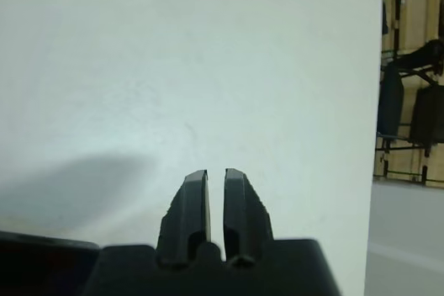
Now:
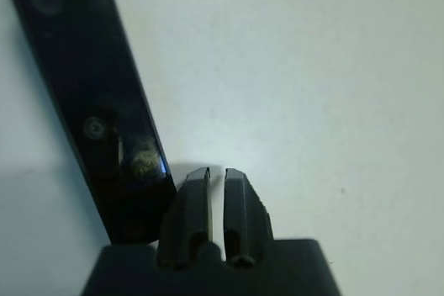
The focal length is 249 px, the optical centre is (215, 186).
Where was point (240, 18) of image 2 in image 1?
[31, 159]
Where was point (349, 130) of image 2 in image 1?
hidden
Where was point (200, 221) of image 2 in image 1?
on the gripper
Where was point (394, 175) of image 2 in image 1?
hidden
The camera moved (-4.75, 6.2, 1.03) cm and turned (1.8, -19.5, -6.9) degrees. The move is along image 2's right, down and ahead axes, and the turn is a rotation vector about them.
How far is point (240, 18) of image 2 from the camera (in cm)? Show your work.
Same point in image 1: (31, 159)
Lens distortion: small
Without the rotation = (31, 159) rotated by (-1.8, 19.5, 6.9) degrees = (142, 157)
Shift in y = 157 - 18 = 139 px
Pixels from centre = 157 - 186 = -29 px
Depth = (focal length × move down - pixels from centre × move ahead) / shift = (249 × 6.2 - (-29) × 1.03) / 139 = (1543.8 - (-29.87)) / 139 = 1573.67 / 139 = 11.3 cm
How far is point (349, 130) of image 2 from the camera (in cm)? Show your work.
Same point in image 1: hidden, so can't triangulate
Depth ≈ 15.4 cm
